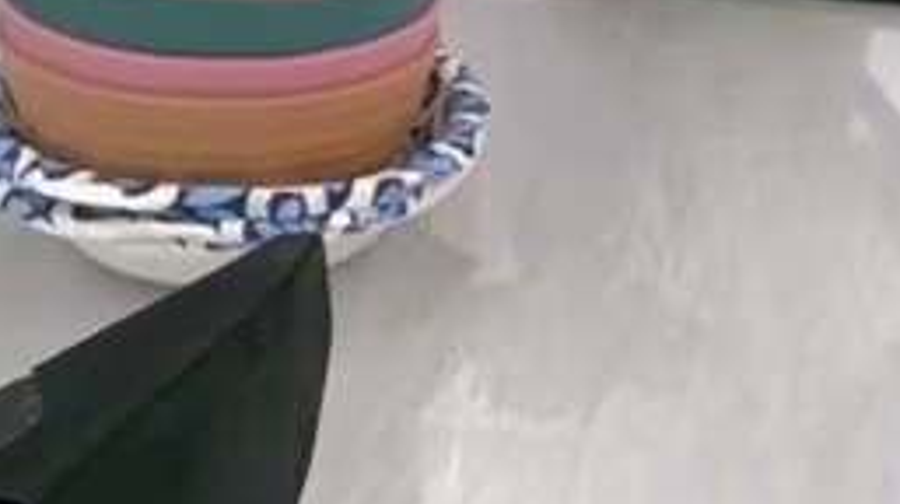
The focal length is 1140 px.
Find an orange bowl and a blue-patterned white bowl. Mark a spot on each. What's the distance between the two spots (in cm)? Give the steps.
Orange bowl: at (323, 134), depth ≈ 39.1 cm
Blue-patterned white bowl: at (162, 232), depth ≈ 36.3 cm
Gap in the image plane ≈ 5.5 cm
Depth gap = 39.1 − 36.3 = 2.8 cm
Straight-line distance = √(gap in the image plane² + depth gap²) = √(5.5² + 2.8²) = 6.2 cm
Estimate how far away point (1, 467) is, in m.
0.063
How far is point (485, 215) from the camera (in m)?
0.470
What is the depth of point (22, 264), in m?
0.406
